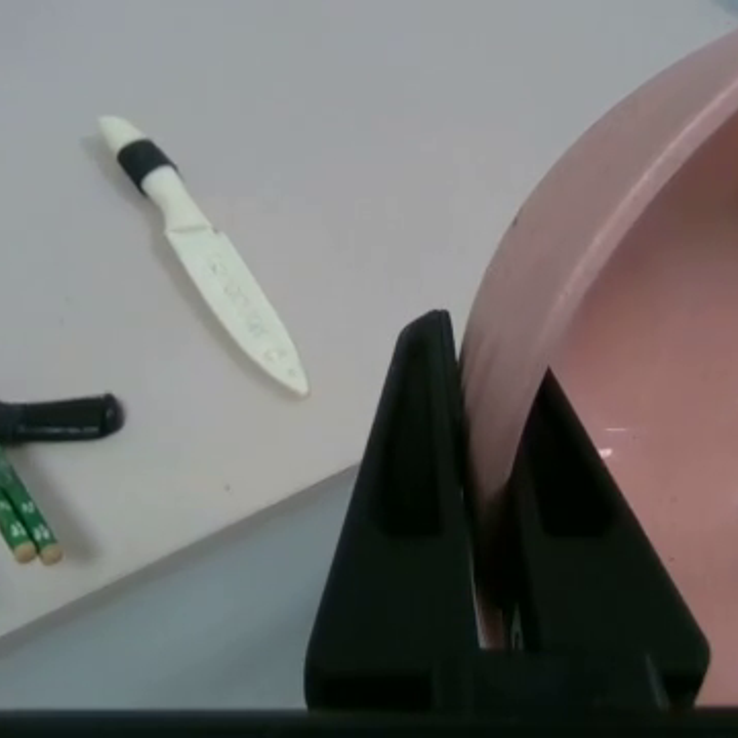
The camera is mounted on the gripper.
Which direction, right or left, would a camera pan that heads away from the black handle? Format: JSON
=> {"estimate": "right"}
To drop the black handle out of the shot soonest, which way should the camera pan, right or left? Format: JSON
=> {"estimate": "right"}
